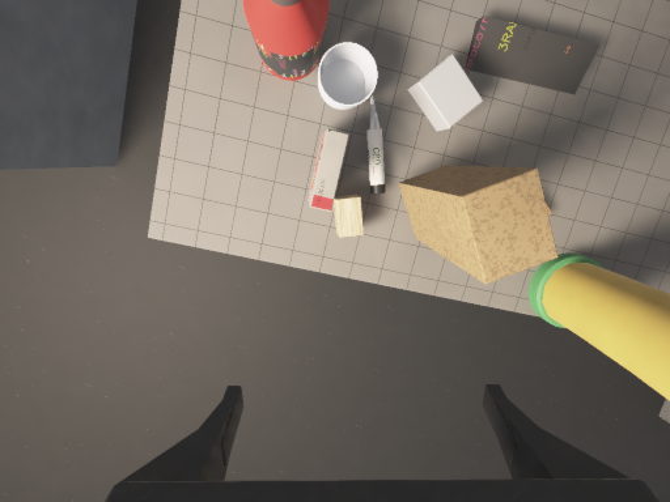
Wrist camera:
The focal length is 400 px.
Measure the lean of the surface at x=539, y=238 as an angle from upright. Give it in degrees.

90°

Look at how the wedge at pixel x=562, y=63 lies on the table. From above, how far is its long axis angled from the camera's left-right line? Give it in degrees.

11°

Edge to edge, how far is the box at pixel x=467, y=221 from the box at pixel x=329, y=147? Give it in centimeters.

7.5 cm

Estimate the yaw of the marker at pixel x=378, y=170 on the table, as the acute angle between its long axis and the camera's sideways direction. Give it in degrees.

85°

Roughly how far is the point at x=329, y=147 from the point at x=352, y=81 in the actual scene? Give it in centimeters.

11.6 cm

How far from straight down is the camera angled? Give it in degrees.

14°

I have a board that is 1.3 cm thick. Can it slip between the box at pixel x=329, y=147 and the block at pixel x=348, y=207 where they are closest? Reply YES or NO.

NO

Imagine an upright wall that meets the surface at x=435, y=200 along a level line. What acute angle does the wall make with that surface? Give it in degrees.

0°

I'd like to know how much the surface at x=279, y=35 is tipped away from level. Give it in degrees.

61°

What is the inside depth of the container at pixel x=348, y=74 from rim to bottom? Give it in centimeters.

4.6 cm

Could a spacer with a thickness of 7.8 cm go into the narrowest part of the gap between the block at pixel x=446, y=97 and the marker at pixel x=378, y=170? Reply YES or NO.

NO

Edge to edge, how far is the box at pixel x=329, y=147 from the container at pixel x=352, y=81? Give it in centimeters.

2.7 cm

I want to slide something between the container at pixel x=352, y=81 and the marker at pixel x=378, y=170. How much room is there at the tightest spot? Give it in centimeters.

0.6 cm

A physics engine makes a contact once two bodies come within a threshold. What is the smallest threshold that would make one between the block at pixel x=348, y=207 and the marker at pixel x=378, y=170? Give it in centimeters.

1.5 cm

